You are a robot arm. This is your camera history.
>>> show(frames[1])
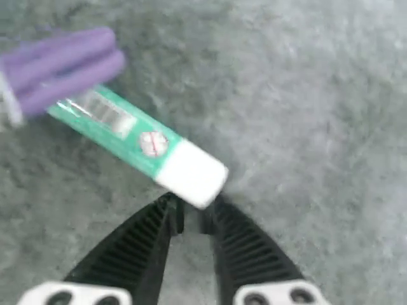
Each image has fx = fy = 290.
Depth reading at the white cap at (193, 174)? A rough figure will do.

The white cap at (193, 174) lies at roughly 11 centimetres from the camera.

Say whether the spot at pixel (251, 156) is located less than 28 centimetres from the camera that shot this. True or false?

true

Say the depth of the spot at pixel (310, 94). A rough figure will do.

The spot at pixel (310, 94) has a depth from the camera of 12 centimetres.

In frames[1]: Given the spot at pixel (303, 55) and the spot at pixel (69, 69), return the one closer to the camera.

When the spot at pixel (303, 55) and the spot at pixel (69, 69) are compared by distance to the camera, the closer is the spot at pixel (69, 69).

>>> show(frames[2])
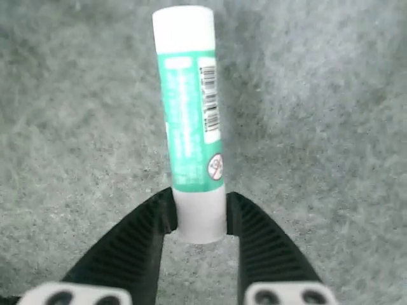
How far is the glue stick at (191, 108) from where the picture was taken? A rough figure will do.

The z-distance from the camera to the glue stick at (191, 108) is 11 centimetres.

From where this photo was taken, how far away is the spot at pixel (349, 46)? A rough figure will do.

From where the picture was taken, the spot at pixel (349, 46) is about 13 centimetres away.

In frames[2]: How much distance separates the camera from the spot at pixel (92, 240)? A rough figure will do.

In camera coordinates, the spot at pixel (92, 240) has a depth of 18 centimetres.

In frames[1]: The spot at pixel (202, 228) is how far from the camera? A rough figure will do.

Relative to the camera, the spot at pixel (202, 228) sits at a depth of 12 centimetres.

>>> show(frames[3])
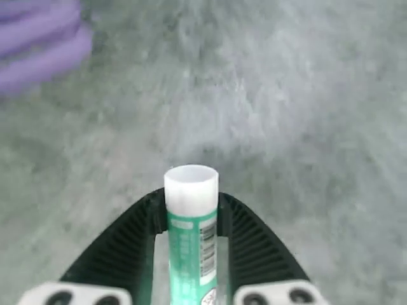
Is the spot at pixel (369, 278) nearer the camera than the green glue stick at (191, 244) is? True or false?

false

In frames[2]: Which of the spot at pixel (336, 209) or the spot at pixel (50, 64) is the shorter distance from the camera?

The spot at pixel (336, 209) and the spot at pixel (50, 64) differ in depth, and the closer of them is the spot at pixel (50, 64).

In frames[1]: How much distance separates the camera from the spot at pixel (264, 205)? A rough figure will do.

Measured from the camera, the spot at pixel (264, 205) is 12 centimetres away.

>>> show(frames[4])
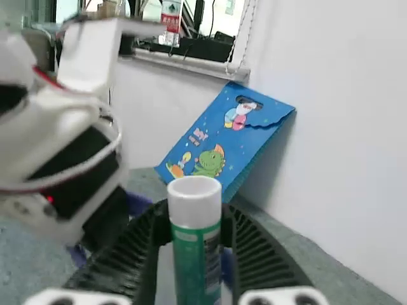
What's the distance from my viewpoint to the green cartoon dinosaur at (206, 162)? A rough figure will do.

From where the picture was taken, the green cartoon dinosaur at (206, 162) is about 55 centimetres away.

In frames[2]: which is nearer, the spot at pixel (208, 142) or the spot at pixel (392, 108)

Of the spot at pixel (392, 108) and the spot at pixel (208, 142), the one nearer the lens is the spot at pixel (208, 142).

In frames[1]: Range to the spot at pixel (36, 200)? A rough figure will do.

From where the picture was taken, the spot at pixel (36, 200) is about 12 centimetres away.

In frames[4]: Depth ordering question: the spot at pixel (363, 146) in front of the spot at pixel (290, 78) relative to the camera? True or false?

true

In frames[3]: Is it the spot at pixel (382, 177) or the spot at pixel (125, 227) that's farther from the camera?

Depth comparison of the spot at pixel (382, 177) and the spot at pixel (125, 227): the farther is the spot at pixel (382, 177).

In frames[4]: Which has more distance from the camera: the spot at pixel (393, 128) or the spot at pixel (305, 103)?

Of the spot at pixel (305, 103) and the spot at pixel (393, 128), the camera is farther from the spot at pixel (305, 103).

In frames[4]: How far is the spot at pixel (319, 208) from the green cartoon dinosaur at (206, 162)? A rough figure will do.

The spot at pixel (319, 208) and the green cartoon dinosaur at (206, 162) sit about 22 centimetres from each other.

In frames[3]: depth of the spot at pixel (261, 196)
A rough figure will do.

The camera sees the spot at pixel (261, 196) at a depth of 14 centimetres.

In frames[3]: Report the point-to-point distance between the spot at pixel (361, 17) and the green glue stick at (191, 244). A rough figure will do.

Taking depth into account, the spot at pixel (361, 17) and the green glue stick at (191, 244) are 11 centimetres apart.

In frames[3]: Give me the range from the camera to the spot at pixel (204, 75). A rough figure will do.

The spot at pixel (204, 75) lies at roughly 12 centimetres from the camera.

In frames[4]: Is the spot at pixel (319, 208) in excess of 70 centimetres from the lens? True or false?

false

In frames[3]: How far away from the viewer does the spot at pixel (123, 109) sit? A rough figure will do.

From where the picture was taken, the spot at pixel (123, 109) is about 12 centimetres away.

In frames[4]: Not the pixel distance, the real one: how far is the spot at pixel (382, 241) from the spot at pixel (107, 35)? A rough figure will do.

The segment joining the spot at pixel (382, 241) and the spot at pixel (107, 35) has a length of 46 centimetres.

